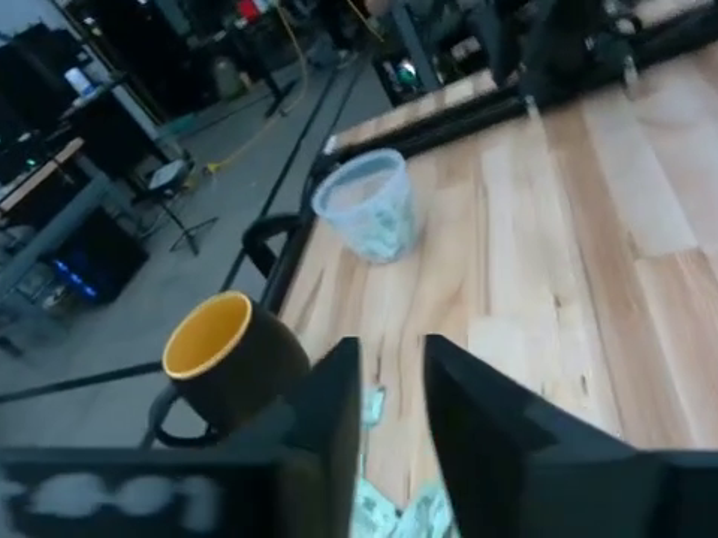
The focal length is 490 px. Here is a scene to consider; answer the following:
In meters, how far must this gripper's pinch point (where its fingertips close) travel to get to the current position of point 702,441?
0.255

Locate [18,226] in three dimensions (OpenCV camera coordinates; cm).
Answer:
(-208.4, -26.1, 291.1)

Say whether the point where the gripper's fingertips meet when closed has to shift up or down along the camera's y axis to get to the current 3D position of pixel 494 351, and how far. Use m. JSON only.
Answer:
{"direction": "down", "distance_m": 0.045}

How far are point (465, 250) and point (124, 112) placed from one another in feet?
13.511

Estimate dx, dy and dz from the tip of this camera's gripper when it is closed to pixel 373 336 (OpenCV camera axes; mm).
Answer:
(5, 44, 348)

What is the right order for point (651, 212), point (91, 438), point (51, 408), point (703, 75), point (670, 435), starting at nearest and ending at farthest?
point (670, 435)
point (651, 212)
point (703, 75)
point (91, 438)
point (51, 408)

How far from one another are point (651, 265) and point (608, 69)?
0.303 metres

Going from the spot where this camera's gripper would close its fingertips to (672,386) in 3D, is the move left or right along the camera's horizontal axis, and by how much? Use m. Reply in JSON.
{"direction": "right", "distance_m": 0.185}

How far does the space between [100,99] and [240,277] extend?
75.60 inches

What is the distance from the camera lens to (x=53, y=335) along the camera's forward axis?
10.370 ft

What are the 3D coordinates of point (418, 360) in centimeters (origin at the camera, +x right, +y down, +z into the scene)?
(5.0, 7.8, 41.1)

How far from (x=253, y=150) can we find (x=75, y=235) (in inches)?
57.61

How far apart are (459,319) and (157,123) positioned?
424.1cm

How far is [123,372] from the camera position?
2.360 meters

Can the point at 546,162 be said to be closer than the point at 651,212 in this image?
No

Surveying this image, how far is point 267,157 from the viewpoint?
3579 millimetres

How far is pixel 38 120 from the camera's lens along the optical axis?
332.5cm

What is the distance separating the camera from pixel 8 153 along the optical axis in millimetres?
2974

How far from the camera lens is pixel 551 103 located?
0.597m

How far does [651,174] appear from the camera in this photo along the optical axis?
437mm

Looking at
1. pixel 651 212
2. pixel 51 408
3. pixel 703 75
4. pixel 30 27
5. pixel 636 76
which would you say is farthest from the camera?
pixel 30 27

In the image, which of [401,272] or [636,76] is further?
[636,76]

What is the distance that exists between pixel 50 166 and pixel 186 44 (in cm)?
201.2

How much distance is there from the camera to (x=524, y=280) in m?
0.420

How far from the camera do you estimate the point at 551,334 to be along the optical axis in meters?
0.368

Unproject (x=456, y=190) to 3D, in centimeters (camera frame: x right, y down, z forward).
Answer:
(11.4, -9.2, 56.9)

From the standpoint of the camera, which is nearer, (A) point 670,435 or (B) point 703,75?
(A) point 670,435
